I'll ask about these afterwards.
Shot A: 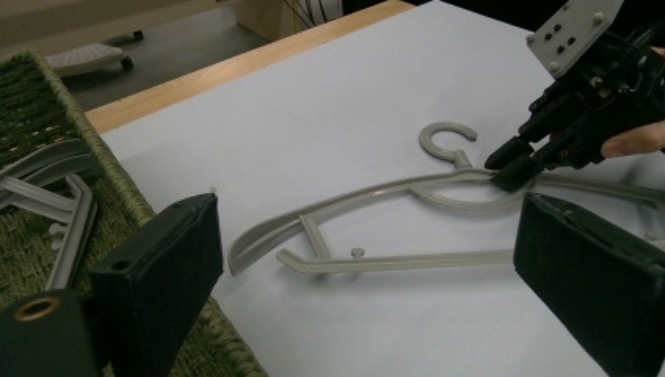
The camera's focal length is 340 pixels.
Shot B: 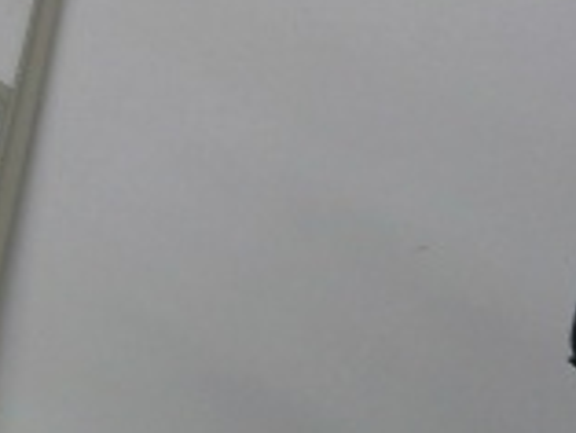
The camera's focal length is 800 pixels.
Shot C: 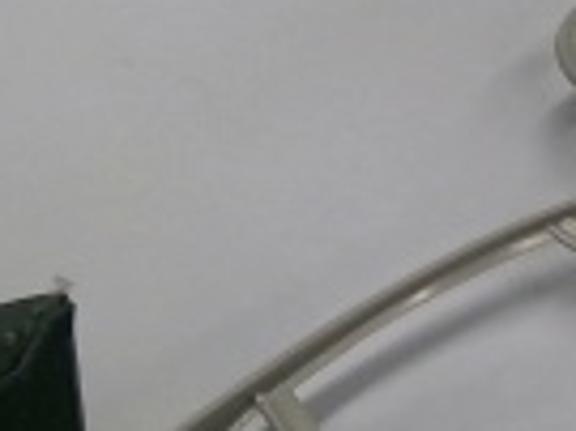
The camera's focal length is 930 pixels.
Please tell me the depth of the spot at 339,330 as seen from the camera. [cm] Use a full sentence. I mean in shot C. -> The z-distance from the camera to the spot at 339,330 is 28.5 cm.
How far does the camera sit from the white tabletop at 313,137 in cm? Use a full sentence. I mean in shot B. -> The white tabletop at 313,137 appears at a camera distance of 31.4 cm.
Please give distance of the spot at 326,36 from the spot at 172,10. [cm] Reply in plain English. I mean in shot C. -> Straight-line distance, the spot at 326,36 to the spot at 172,10: 7.2 cm.
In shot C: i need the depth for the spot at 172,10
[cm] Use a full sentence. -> From where the picture was taken, the spot at 172,10 is about 42.2 cm away.
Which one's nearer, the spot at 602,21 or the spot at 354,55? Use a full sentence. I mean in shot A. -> Of the spot at 602,21 and the spot at 354,55, the one in front from the camera's view is the spot at 602,21.
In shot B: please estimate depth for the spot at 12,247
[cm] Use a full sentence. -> The distance from the camera to the spot at 12,247 is 26.4 cm.
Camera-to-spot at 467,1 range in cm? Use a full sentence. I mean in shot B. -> The camera is separated from the spot at 467,1 by 38.2 cm.
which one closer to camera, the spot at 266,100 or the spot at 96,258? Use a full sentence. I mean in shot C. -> Checking the spot at 266,100 against the spot at 96,258, the one with less depth is the spot at 96,258.
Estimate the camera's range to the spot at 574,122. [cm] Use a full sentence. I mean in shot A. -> The spot at 574,122 has a depth from the camera of 26.2 cm.
